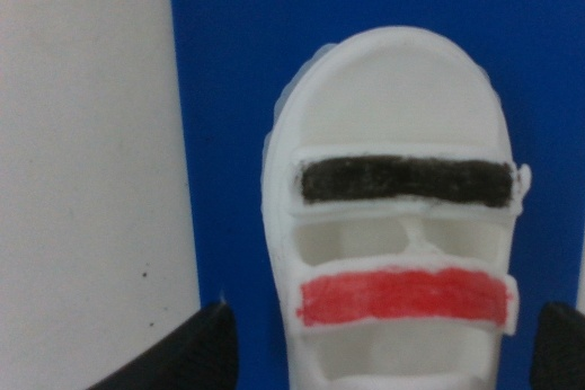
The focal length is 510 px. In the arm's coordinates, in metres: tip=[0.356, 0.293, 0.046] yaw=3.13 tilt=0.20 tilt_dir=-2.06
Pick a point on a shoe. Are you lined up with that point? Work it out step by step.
Shoe: pixel (393, 244)
Spot straight below the gripper: (389, 337)
Gap right in the image ~ 0.000 m
Gap up in the image ~ 0.025 m
Image right, in the arm's axes = (cos(yaw), sin(yaw)) = (cos(3.13), sin(3.13)) = (-1.000, 0.012)
Image up, in the arm's axes = (-sin(yaw), cos(yaw)) = (-0.012, -1.000)
Move = gap right * image right + gap up * image up = 0.000 * (-1.000, 0.012) + 0.025 * (-0.012, -1.000) = (0.000, -0.025) m
Target = tip + move = (0.356, 0.293) + (0.000, -0.025) = (0.356, 0.268) m
Distance to move = sqrt(0.000**2 + (-0.025)**2) = 0.025 m
Lined up (within 0.02 m)? 0.025 >= 0.02, so no
